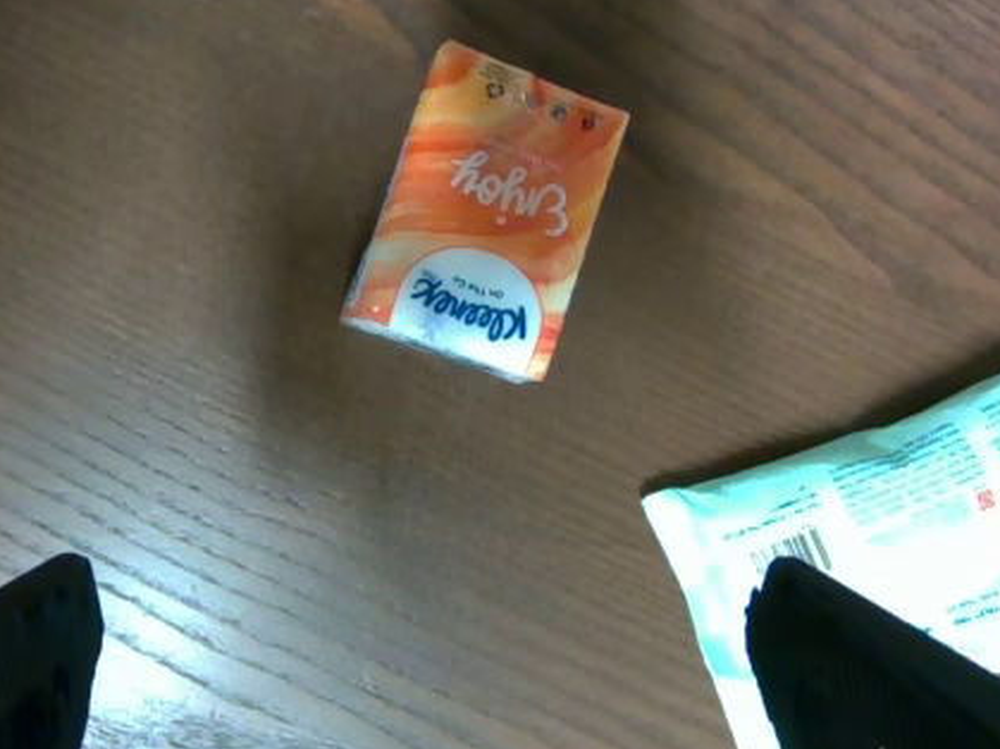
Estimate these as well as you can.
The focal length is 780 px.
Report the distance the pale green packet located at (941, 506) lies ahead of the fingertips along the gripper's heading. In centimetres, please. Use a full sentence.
Ignoring sideways offset, the pale green packet located at (941, 506) is ahead of the fingertips along the approach axis by 9.6 cm.
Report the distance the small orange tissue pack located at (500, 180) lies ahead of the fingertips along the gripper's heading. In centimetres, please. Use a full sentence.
Ignoring sideways offset, the small orange tissue pack located at (500, 180) is ahead of the fingertips along the approach axis by 11.8 cm.
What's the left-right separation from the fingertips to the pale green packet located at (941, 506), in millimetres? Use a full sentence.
Measured left/right from the fingertips, the pale green packet located at (941, 506) sits 143 mm right.
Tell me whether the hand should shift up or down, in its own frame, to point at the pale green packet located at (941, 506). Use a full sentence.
In gripper coordinates, the vertical direction toward the pale green packet located at (941, 506) is down.
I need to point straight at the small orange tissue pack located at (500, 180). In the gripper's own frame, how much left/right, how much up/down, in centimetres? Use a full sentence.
In the end effector's frame, pointing the fingers straight at the small orange tissue pack located at (500, 180) calls for a shift of 2.1 cm right and 2.0 cm up.
